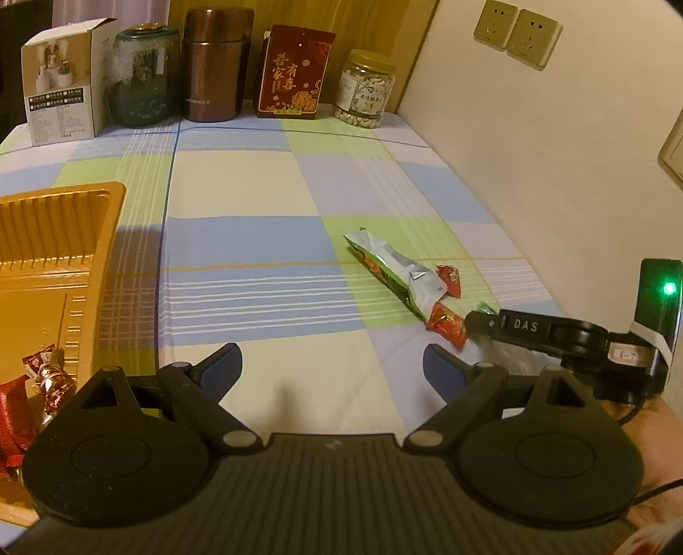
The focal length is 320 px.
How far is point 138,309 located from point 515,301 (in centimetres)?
40.2

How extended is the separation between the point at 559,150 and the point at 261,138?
0.44 m

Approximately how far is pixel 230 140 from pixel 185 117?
11.5cm

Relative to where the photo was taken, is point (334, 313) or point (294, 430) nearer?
point (294, 430)

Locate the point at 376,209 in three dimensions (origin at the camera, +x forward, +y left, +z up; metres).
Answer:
(0.394, -0.055, 0.076)

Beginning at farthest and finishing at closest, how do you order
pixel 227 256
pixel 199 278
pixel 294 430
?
pixel 227 256
pixel 199 278
pixel 294 430

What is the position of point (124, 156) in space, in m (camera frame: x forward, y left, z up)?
(0.357, 0.291, 0.160)

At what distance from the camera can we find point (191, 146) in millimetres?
401

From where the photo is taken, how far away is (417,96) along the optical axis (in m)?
0.60

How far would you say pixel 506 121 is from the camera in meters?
0.41

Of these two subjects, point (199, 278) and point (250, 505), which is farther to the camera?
point (199, 278)

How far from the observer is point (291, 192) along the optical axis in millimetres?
376

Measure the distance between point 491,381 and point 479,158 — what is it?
49.9 cm

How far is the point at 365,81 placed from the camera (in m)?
0.49

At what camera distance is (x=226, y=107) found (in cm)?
45.4

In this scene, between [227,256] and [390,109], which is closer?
[227,256]

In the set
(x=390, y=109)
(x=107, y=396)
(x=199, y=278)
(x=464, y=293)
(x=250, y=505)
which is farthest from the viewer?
(x=390, y=109)

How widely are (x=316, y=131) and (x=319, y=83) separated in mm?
89

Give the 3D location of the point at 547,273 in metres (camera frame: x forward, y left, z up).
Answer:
(0.382, -0.308, -0.004)

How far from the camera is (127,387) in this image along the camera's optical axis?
0.07m

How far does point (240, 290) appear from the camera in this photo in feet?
0.88

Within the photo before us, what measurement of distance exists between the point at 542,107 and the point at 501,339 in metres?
0.36

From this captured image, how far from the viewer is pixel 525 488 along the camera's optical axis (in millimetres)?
39
